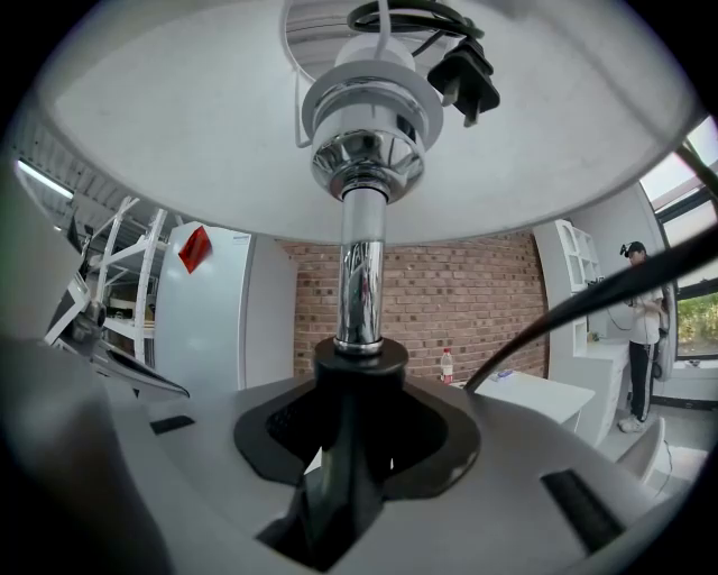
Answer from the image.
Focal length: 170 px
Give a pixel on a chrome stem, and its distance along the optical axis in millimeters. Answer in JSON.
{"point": [360, 281], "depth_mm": 73}

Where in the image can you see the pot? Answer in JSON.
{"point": null}

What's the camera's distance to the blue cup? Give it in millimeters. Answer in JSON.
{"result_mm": null}

